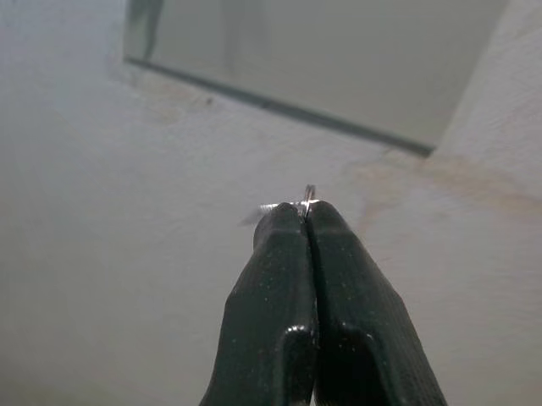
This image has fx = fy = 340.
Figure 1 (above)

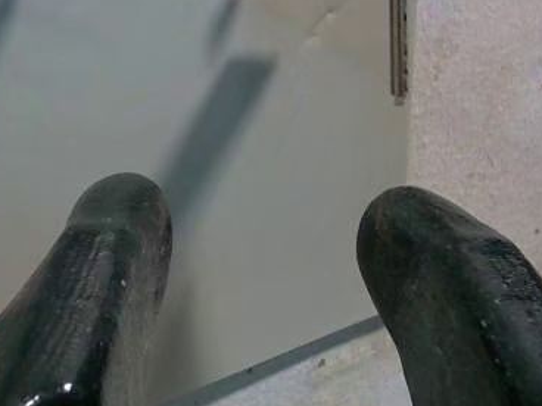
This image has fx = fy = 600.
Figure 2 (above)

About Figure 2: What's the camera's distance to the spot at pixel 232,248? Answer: 7.2 inches.
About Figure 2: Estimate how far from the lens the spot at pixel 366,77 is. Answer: About 7.5 inches.
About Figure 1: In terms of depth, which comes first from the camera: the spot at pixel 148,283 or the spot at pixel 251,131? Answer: It's the spot at pixel 251,131.
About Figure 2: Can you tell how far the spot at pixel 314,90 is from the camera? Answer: Roughly 7.1 inches from the viewpoint.
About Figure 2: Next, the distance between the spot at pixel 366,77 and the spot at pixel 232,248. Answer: Close to 2.7 inches.
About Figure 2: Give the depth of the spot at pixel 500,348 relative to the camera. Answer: Roughly 2.6 inches from the viewpoint.
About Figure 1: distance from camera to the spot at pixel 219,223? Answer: About 14.5 inches from the camera.
